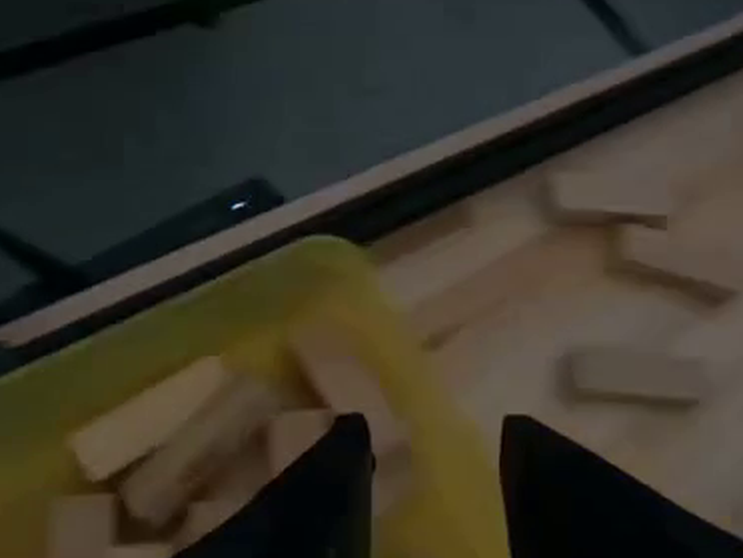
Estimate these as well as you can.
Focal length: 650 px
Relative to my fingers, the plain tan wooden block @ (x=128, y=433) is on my left.
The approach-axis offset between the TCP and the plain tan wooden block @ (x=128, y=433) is 15 cm.
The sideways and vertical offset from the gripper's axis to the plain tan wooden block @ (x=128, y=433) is 12 cm left and 8 cm down.
